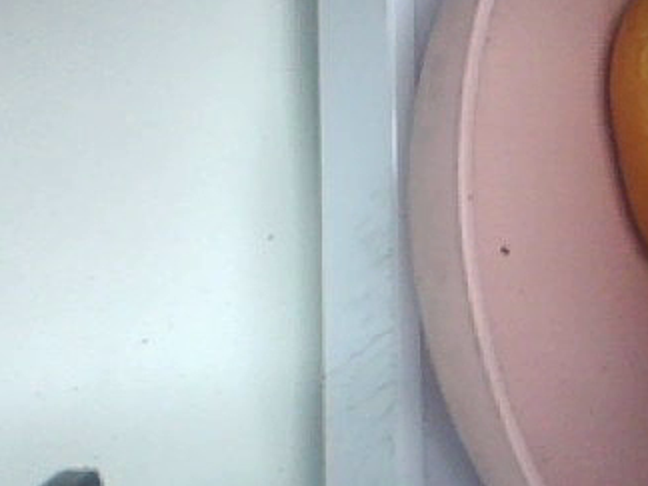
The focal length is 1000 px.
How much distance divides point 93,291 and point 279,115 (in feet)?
0.211

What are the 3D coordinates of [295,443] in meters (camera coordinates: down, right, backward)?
(0.049, -0.007, -0.244)

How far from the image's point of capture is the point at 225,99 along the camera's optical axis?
9.43 inches

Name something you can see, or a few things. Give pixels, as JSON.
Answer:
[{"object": "pink round plate", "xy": [543, 343]}]

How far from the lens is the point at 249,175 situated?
0.243 m

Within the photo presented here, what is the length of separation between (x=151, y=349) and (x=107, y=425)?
19mm

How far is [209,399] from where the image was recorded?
0.232 m

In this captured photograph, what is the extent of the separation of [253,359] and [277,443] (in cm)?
2.1

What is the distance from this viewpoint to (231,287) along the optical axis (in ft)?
0.783

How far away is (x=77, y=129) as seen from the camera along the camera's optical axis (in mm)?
217

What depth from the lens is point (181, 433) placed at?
0.227m

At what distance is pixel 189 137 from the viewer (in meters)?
0.234

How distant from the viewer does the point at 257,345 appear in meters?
0.240

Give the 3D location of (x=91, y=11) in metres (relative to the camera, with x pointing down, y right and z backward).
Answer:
(-0.050, -0.050, -0.219)
